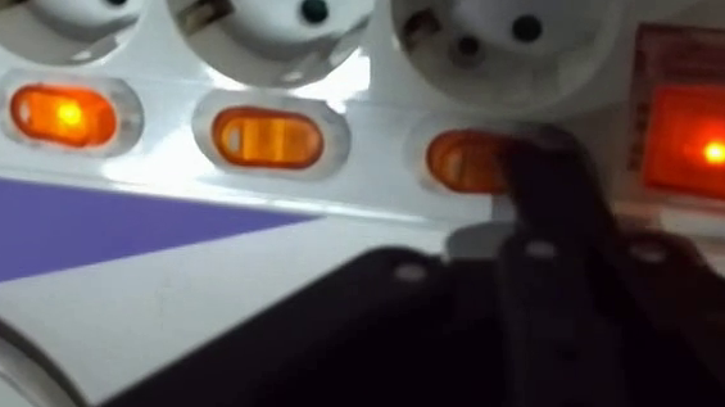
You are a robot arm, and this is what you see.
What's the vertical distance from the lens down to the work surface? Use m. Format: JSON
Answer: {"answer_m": 0.201}
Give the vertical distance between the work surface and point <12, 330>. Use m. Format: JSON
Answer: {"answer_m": 0.000}
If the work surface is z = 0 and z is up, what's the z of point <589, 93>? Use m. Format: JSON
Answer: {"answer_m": 0.039}
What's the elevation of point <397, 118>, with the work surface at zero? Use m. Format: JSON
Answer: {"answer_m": 0.038}
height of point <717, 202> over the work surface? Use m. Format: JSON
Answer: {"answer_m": 0.039}
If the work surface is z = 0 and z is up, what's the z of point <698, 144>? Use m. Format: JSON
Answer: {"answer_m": 0.039}
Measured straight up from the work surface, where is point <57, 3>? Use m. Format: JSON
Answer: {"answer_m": 0.024}
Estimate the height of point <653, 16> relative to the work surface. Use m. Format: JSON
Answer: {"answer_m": 0.040}
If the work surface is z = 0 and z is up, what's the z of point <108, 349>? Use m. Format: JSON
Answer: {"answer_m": 0.000}
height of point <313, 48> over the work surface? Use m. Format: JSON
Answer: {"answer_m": 0.028}
